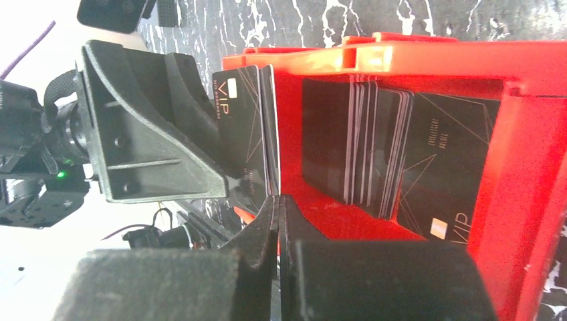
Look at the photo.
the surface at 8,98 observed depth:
0.195 meters.
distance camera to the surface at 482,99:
0.134 meters.
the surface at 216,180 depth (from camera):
0.163 meters.
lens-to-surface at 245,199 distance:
0.169 meters.
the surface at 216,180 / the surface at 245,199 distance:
0.021 meters.
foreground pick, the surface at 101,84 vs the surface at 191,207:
The surface at 101,84.
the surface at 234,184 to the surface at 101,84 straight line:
0.099 meters.
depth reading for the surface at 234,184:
0.178 meters.
